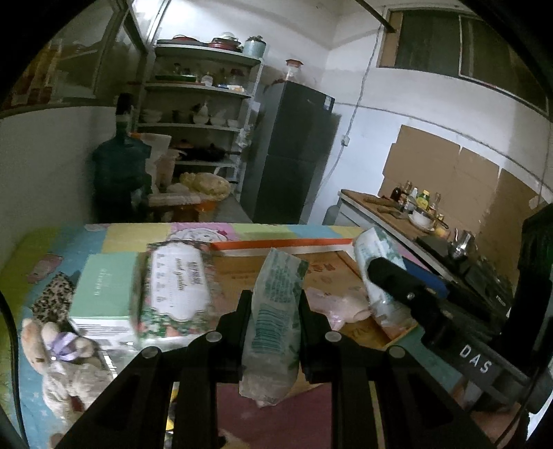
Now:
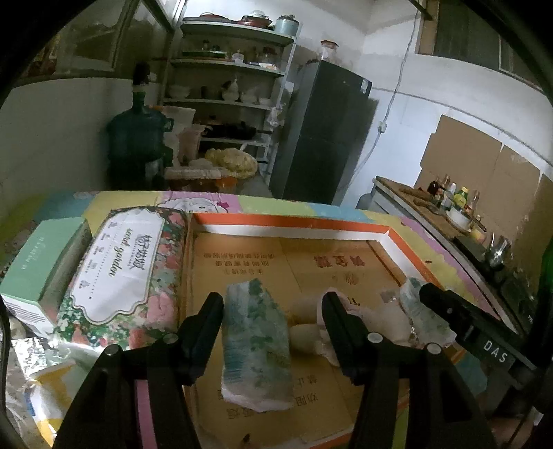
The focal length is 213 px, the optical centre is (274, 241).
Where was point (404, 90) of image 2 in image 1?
[366, 104]
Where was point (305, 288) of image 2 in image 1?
hidden
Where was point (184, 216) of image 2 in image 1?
[208, 246]
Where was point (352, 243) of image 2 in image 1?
[324, 254]
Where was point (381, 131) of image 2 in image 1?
[344, 145]
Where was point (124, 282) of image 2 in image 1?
[193, 293]
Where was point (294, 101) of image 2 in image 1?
[261, 121]
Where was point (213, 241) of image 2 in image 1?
[225, 263]
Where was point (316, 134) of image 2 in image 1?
[283, 153]
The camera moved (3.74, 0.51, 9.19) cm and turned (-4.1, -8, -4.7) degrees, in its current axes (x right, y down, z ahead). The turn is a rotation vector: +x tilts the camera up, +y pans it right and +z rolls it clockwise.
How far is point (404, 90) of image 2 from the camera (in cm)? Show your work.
Match in image 1: (366, 104)
Lens distortion: too large to triangulate
Estimated depth ≈ 124.4 cm
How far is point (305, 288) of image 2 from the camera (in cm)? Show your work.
Match in image 1: hidden, so can't triangulate
Estimated depth ≈ 21.0 cm
